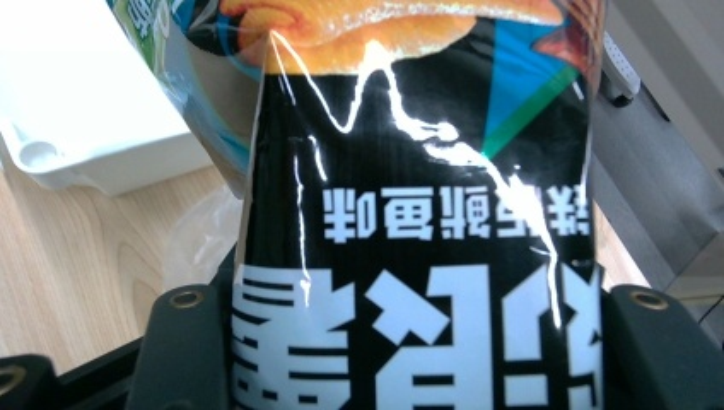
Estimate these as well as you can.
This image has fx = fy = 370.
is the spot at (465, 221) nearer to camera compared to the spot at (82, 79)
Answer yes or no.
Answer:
yes
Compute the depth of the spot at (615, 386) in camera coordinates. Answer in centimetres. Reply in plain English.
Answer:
Looks like 6.4 centimeters.
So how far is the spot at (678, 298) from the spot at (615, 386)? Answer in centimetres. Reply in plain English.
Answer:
The distance is about 164.2 centimeters.
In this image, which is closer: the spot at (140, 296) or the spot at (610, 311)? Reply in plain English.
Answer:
the spot at (610, 311)
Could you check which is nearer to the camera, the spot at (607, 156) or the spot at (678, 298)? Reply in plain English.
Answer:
That's the spot at (678, 298).
